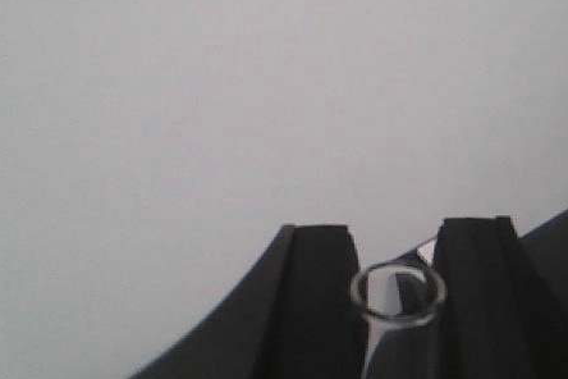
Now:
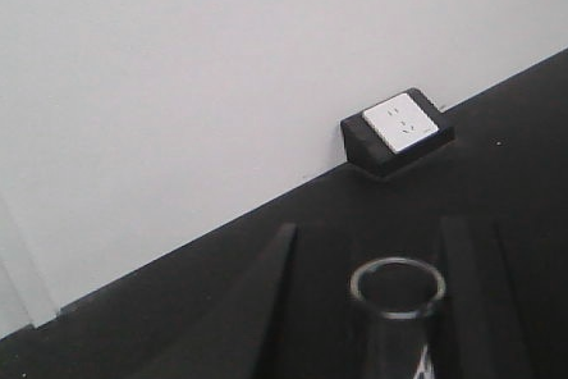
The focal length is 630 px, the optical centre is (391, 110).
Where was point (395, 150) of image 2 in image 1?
hidden
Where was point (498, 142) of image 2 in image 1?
out of view
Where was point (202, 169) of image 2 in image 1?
hidden
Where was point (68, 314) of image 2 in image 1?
out of view
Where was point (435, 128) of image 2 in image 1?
hidden
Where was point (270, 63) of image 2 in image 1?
[311, 192]
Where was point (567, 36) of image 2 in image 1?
out of view
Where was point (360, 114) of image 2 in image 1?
[413, 250]
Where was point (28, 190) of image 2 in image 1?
[19, 359]
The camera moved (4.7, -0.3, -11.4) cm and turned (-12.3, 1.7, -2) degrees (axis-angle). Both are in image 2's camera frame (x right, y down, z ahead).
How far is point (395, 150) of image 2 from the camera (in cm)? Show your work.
Match in image 1: hidden, so can't triangulate
Depth by eye ≈ 89.2 cm
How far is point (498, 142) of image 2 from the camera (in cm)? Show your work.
Match in image 1: out of view, so can't triangulate
Depth by eye ≈ 92.4 cm
